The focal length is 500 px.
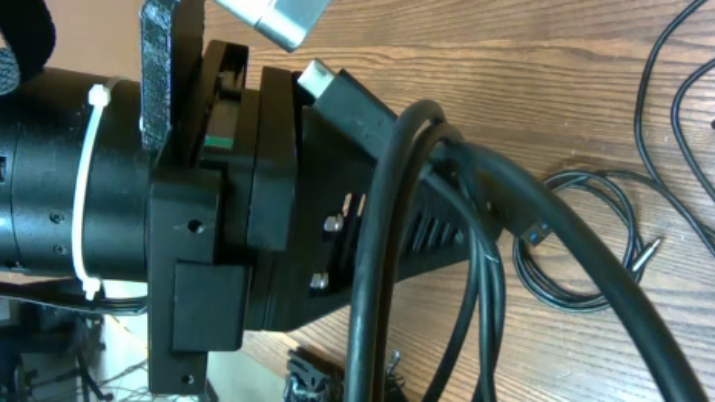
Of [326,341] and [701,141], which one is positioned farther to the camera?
[326,341]

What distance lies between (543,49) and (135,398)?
3.442 metres

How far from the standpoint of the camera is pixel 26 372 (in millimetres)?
3393

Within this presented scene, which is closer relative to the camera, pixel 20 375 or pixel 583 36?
pixel 583 36

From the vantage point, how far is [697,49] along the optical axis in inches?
12.79

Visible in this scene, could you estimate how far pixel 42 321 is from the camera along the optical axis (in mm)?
3521

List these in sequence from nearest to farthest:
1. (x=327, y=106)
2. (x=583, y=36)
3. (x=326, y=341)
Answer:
(x=327, y=106), (x=583, y=36), (x=326, y=341)

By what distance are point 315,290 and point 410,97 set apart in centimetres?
36.8

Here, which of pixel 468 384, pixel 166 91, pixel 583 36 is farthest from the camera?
pixel 468 384

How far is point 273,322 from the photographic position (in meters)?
0.145

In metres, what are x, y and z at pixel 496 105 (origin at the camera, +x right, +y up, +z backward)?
(0.120, 0.082, -0.427)

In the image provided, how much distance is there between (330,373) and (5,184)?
512 millimetres

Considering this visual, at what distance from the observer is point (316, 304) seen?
0.152 meters

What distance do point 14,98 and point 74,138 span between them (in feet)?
0.058

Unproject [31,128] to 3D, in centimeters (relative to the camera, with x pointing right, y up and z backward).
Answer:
(-7.8, 1.7, -12.2)

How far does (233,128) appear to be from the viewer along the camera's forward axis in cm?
12.6

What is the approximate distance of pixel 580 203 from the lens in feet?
1.251

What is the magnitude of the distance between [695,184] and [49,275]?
0.369 m

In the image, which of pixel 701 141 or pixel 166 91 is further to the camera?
pixel 701 141

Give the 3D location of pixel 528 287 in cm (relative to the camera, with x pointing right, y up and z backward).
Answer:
(14.4, -7.3, -41.0)

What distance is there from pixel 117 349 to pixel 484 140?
11.937 feet

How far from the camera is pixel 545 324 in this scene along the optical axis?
408mm

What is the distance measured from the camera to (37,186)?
12.1 centimetres
